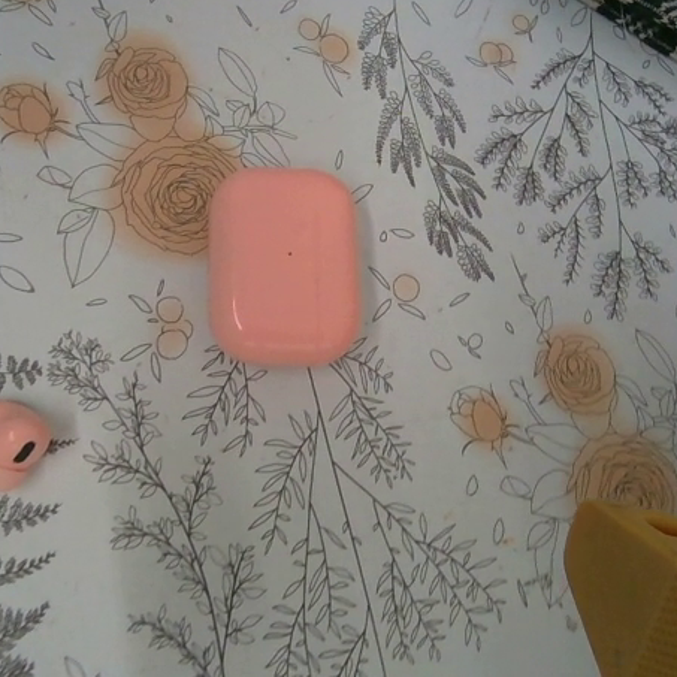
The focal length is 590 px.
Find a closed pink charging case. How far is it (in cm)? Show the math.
Position in the image: (284, 262)
Edges: (282, 167), (287, 364)
Apparent size = √((287 − 282)² + (364 − 167)²) = 197 px
Actual size ≈ 5.9 cm
Distance from the camera = focal length × actual size / apparent size = 590 × 5.9 / 197 = 17.7 cm
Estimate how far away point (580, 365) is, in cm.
19.6
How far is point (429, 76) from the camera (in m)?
0.212
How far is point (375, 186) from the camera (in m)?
0.200
